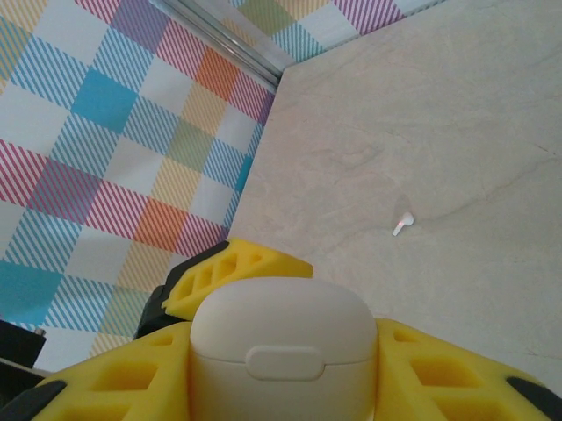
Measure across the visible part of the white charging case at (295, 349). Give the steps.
Real size: about 4.0 cm
Edge pixels: (190, 349), (375, 349)
Size in the image = 375 - 190 = 185 px
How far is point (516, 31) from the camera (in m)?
0.401
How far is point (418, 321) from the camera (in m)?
0.367
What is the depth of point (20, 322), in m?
0.542
